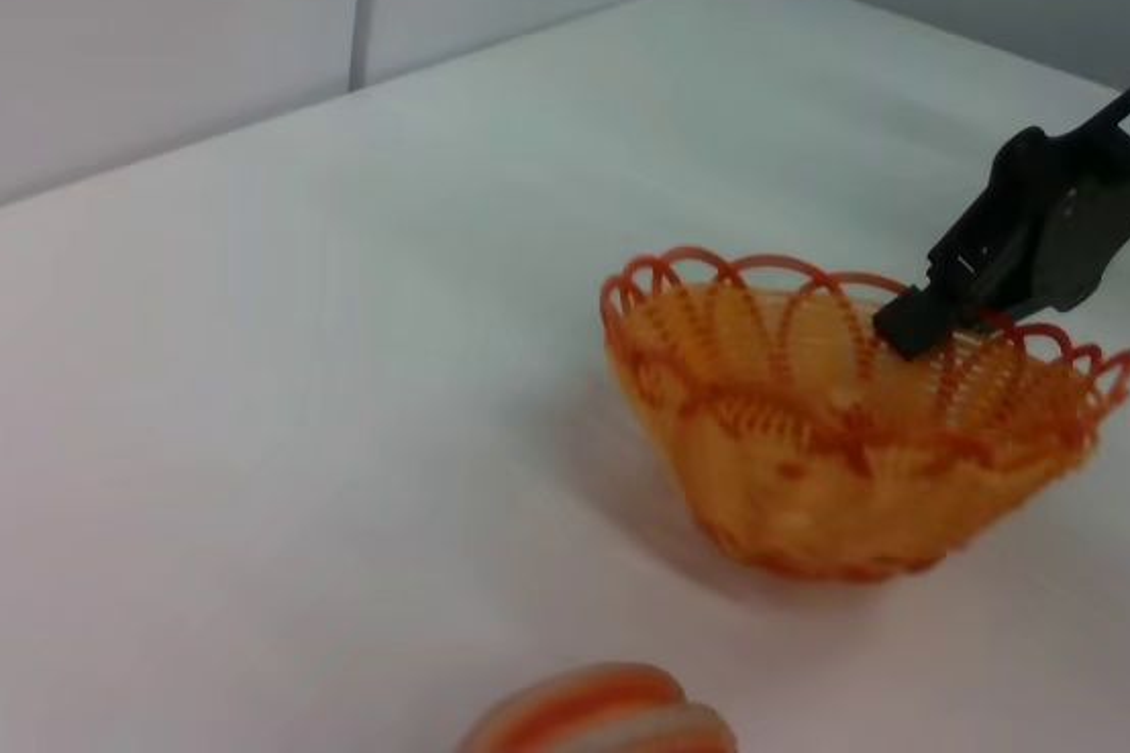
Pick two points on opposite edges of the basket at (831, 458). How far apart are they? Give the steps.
Real size ~ 11.4 cm
Edge pixels: (611, 364), (1043, 485)
Apparent size = sqrt((1043 - 611)**2 + (485 - 364)**2) = 449 px
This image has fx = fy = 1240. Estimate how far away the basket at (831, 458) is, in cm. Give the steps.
Depth = focal length * real size / apparent size = 1240 * 11.4 / 449 = 31.5 cm
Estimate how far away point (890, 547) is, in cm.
31.5
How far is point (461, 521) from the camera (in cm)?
33.1
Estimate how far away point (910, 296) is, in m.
0.37
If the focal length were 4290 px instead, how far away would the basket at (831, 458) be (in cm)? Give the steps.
Depth = focal length * real size / apparent size = 4290 * 11.4 / 449 = 108.9 cm
